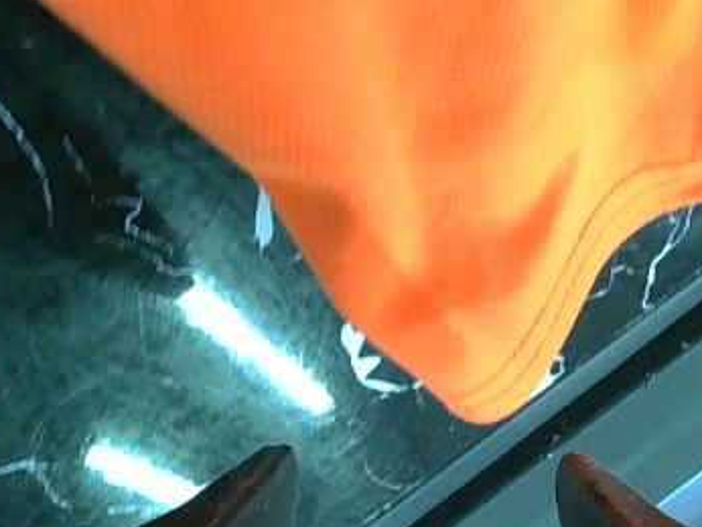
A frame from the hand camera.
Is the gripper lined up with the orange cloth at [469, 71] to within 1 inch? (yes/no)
no

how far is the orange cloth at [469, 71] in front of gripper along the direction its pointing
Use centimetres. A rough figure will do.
Roughly 4 centimetres ahead of the tips.

